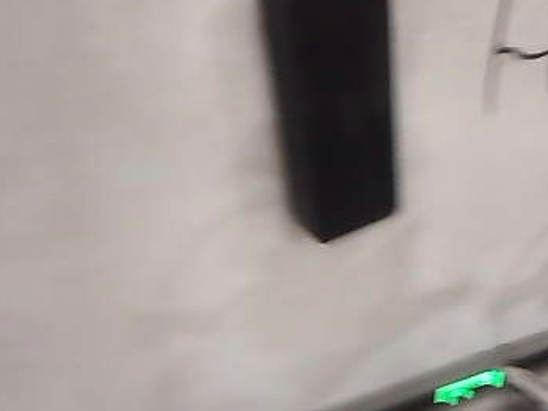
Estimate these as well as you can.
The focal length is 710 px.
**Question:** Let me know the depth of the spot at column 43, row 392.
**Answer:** Maybe 35.5 cm.

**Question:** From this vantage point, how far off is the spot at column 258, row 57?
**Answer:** I'd say 31.5 cm.

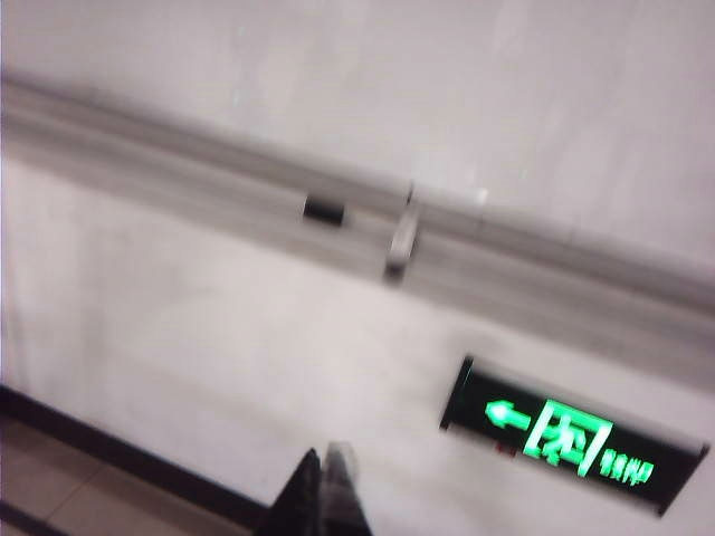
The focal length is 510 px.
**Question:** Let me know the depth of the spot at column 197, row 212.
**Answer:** Maybe 93.7 cm.

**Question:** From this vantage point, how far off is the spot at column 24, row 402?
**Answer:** I'd say 139.2 cm.

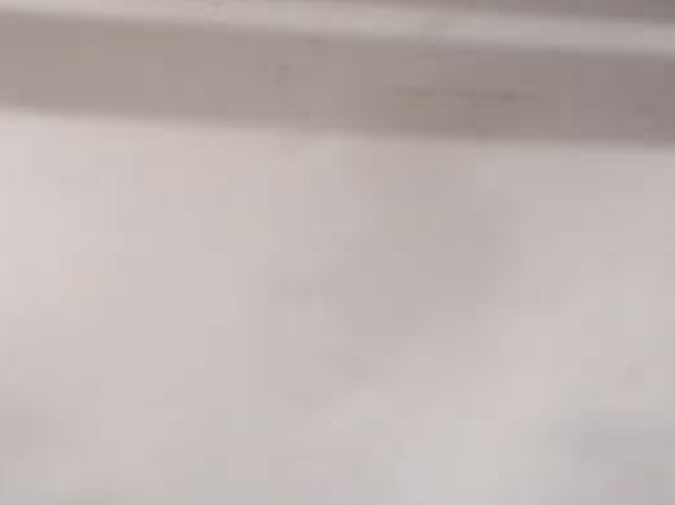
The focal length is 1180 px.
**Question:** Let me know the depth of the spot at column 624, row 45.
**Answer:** Maybe 78.0 cm.

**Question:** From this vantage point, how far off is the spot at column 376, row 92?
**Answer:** I'd say 76.1 cm.

